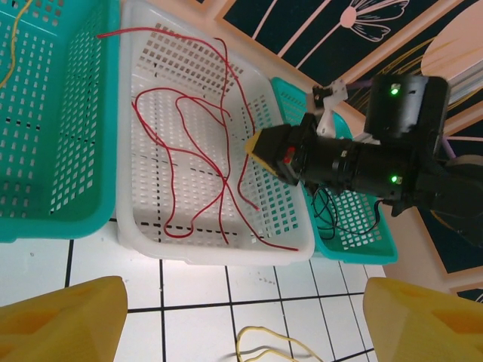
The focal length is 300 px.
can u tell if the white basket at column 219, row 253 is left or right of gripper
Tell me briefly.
Left, that's it.

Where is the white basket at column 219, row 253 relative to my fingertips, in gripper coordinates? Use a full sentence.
The gripper should go 2.3 cm to the left, 11.7 cm down and 16.0 cm forward.

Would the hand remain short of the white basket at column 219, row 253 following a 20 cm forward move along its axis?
No

